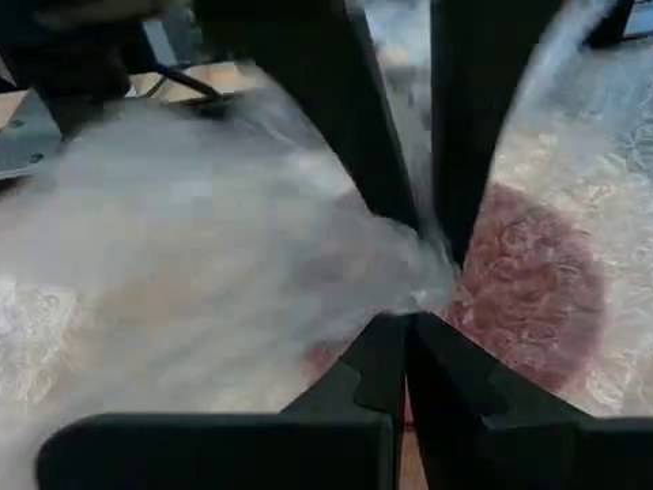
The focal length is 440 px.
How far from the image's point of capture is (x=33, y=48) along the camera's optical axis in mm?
273

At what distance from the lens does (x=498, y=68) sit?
0.287 ft

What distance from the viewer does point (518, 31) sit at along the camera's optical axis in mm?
84

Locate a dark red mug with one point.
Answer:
(527, 285)

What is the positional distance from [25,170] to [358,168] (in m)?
0.297

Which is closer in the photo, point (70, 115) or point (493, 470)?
point (493, 470)

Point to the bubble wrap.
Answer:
[414, 278]

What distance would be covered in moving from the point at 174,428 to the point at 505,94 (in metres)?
0.087

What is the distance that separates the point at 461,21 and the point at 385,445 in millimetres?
79

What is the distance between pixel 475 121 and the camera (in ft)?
0.307

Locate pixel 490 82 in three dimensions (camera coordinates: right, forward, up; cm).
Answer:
(3.4, 8.9, 3.4)

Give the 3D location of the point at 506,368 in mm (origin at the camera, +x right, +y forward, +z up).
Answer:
(30, 69, -20)

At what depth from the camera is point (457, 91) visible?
3.55 inches

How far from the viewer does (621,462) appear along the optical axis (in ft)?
0.108

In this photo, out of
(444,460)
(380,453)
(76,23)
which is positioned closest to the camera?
(380,453)

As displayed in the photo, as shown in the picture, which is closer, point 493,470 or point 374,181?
point 493,470

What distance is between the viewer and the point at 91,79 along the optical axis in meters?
0.296

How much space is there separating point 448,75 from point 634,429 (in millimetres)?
75

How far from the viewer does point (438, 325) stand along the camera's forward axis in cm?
8.9
